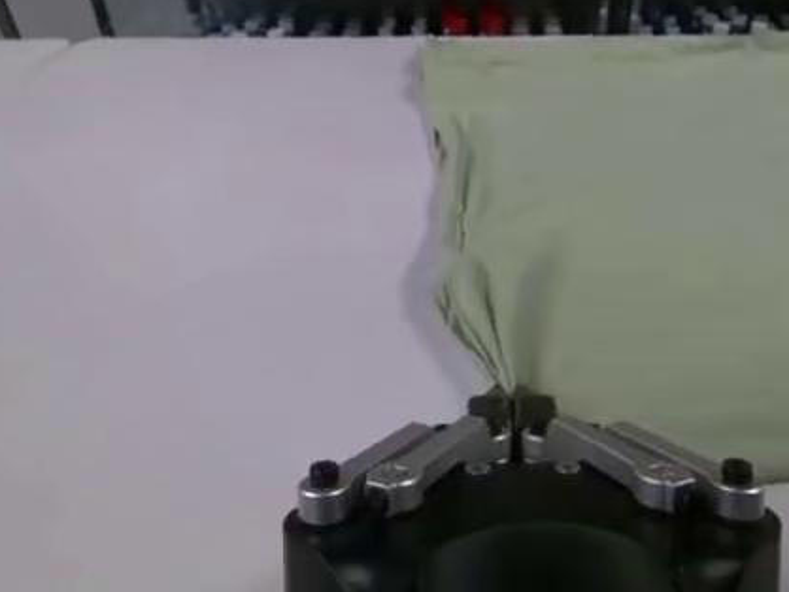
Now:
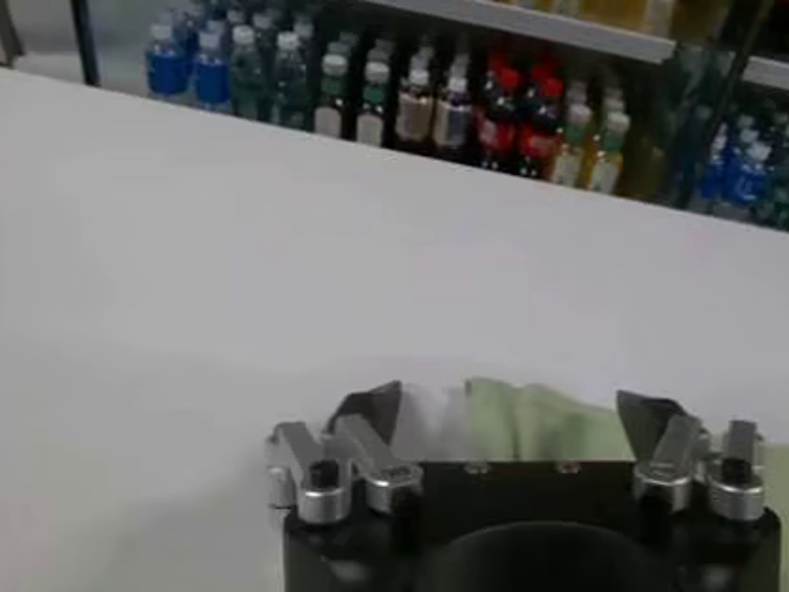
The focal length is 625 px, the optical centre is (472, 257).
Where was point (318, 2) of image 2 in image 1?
[293, 1]
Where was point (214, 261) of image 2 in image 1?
[271, 96]
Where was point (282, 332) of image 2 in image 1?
[316, 115]
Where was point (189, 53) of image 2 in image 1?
hidden
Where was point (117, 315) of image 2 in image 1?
[229, 121]
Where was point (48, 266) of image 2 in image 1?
[185, 110]
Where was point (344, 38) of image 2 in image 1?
[320, 26]
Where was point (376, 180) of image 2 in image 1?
[355, 52]
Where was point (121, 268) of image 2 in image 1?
[223, 105]
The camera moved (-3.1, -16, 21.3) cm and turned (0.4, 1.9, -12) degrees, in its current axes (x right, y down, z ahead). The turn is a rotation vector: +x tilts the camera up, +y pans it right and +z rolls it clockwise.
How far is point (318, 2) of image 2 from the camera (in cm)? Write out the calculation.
Match in image 1: (293, 1)
Lens distortion: small
Corrected for the turn = (293, 1) rotated by (-0.4, -1.9, 12) degrees = (328, -30)
Disparity in y = -30 - 2 = -32 px
Pixels from centre = -30 - 257 = -287 px
Depth = (focal length * move down - pixels from centre * move ahead) / disparity = (625 * (-16) - (-287) * 21.3) / (-32) = (-10000 - (-6113.1)) / (-32) = -3886.9 / (-32) = 121.5 cm
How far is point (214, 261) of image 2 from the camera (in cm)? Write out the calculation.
Match in image 1: (271, 96)
Lens distortion: small
Corrected for the turn = (271, 96) rotated by (-0.4, -1.9, 12) degrees = (286, 58)
Disparity in y = 58 - 261 = -203 px
Pixels from centre = 58 - 257 = -199 px
Depth = (focal length * move down - pixels from centre * move ahead) / disparity = (625 * (-16) - (-199) * 21.3) / (-203) = (-10000 - (-4238.7)) / (-203) = -5761.3 / (-203) = 28.4 cm
